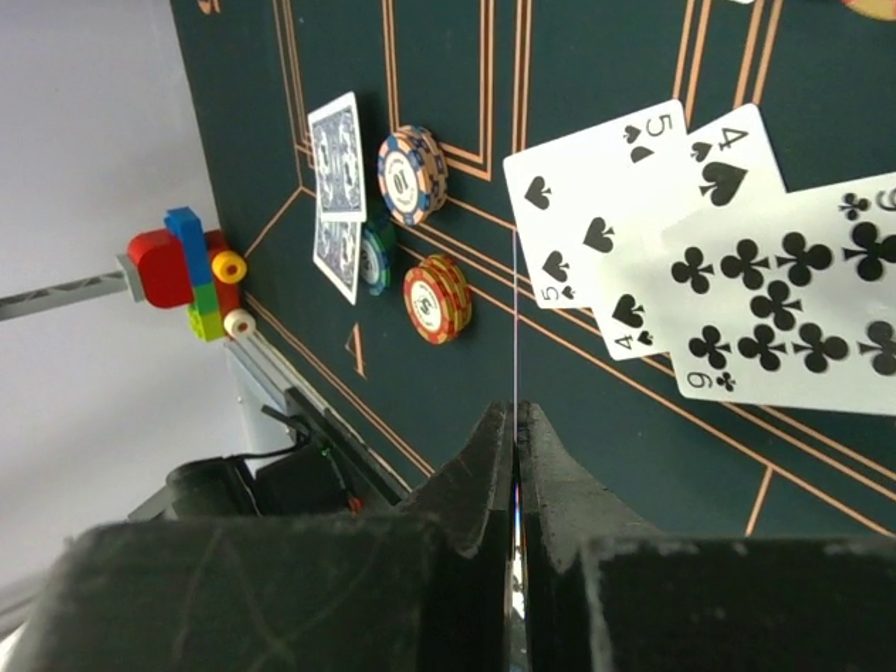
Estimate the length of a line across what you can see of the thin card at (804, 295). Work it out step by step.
True span ≈ 6.2 cm
Endpoints: (791, 194), (819, 408)
Span in the image = √((819 − 791)² + (408 − 194)²) = 216 px
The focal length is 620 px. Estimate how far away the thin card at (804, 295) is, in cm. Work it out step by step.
Depth = focal length × true span / span in the image = 620 × 6.2 / 216 = 17.8 cm
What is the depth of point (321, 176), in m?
0.368
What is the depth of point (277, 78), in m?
0.387
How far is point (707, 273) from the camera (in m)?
0.193
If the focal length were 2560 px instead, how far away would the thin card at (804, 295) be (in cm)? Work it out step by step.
Depth = focal length × true span / span in the image = 2560 × 6.2 / 216 = 73.5 cm
